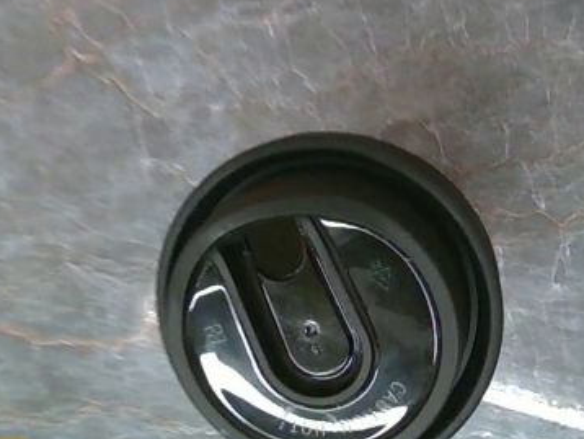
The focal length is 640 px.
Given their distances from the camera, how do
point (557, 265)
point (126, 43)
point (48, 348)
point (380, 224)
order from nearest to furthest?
point (380, 224)
point (557, 265)
point (126, 43)
point (48, 348)

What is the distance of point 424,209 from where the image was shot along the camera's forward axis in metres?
0.14

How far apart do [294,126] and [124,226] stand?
8.8cm

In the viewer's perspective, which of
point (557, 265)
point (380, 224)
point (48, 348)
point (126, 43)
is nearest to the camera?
point (380, 224)

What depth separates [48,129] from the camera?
284 mm

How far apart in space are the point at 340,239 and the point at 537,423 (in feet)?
0.50

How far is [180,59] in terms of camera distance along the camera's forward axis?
10.19 inches

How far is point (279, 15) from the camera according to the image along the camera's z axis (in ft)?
0.80

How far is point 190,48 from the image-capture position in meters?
0.26

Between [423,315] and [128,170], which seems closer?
[423,315]

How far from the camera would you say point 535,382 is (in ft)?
0.78

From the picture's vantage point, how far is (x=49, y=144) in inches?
11.21

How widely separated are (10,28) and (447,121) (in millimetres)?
187

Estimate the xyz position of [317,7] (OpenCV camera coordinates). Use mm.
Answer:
(10, -79, 238)

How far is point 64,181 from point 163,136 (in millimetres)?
53

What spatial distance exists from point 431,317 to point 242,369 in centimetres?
4.7

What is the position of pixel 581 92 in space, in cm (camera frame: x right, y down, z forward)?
(10.1, -4.5, 21.4)

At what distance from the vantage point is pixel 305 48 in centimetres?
24.2

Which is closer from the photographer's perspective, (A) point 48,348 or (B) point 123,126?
(B) point 123,126

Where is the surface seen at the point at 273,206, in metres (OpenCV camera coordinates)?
(-0.004, -0.003, 0.139)

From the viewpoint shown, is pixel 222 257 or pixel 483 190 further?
pixel 483 190

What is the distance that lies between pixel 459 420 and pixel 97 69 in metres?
0.20

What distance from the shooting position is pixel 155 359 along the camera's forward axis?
0.946 feet
